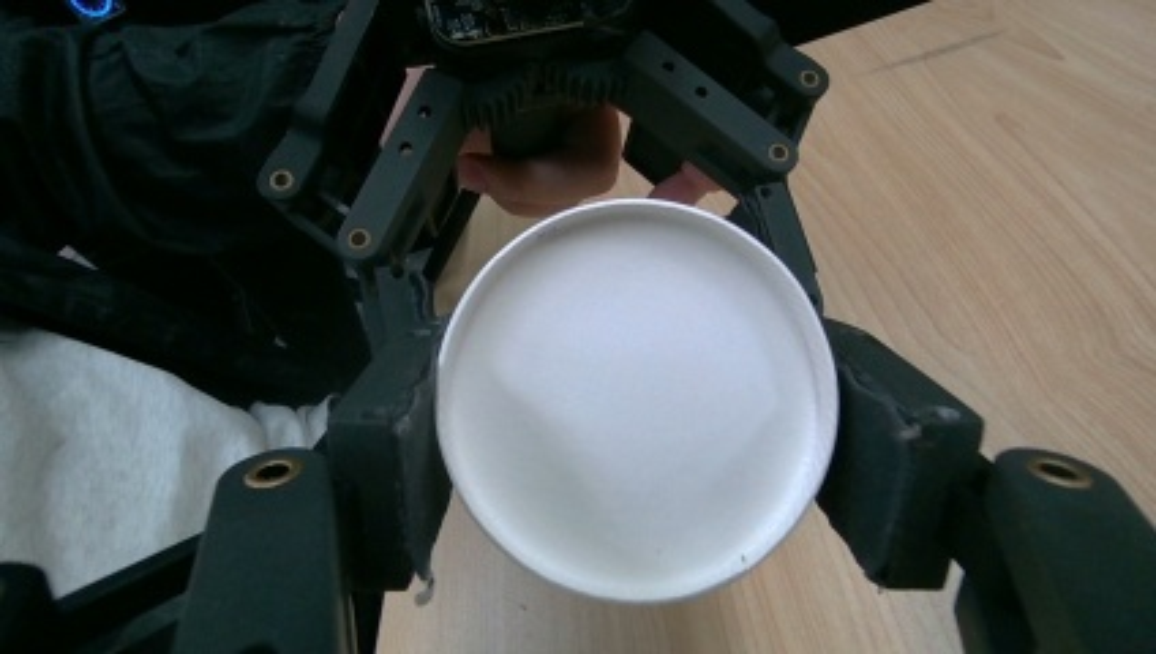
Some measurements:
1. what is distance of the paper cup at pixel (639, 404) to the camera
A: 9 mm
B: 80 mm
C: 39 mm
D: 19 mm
B
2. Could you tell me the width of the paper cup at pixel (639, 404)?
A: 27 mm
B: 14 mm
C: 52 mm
C
